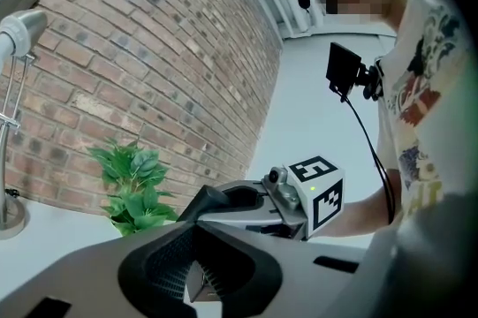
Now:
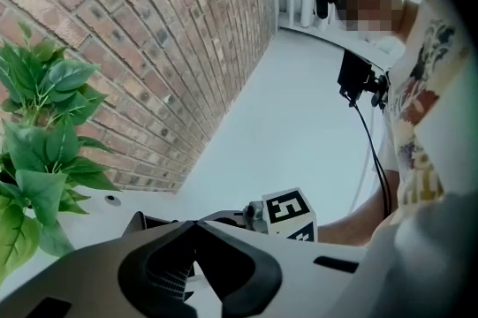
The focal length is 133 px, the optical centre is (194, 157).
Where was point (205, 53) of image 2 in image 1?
[225, 102]
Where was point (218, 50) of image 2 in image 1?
[235, 94]
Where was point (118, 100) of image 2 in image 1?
[171, 159]
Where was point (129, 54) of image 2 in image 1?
[171, 127]
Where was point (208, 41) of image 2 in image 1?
[225, 92]
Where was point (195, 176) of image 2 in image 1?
hidden
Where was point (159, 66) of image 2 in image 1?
[193, 127]
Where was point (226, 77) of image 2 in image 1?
[249, 110]
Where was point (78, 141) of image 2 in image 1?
[157, 195]
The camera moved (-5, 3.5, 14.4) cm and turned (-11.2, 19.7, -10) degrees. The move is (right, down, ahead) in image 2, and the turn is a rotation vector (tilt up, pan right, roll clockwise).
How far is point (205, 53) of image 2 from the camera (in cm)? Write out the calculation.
In image 1: (225, 102)
Lens distortion: too large to triangulate
Estimated depth ~ 48.3 cm
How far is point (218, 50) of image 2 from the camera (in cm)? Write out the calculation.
In image 1: (235, 94)
Lens distortion: too large to triangulate
Estimated depth ~ 53.1 cm
